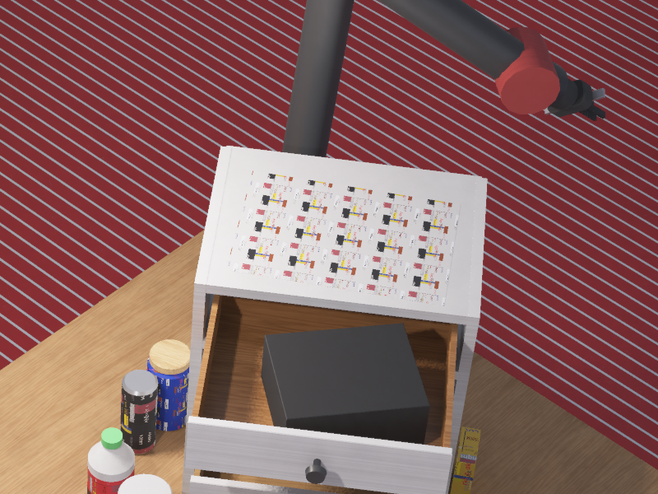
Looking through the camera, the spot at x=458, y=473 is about 10.7 feet away.
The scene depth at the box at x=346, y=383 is 9.5 feet.
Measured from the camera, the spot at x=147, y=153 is 17.3 feet away.
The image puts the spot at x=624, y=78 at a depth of 18.5 feet.
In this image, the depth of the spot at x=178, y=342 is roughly 10.9 feet.
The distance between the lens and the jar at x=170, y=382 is 10.8 feet.
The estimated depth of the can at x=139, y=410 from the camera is 10.7 feet.
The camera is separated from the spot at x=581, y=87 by 11.1 feet.
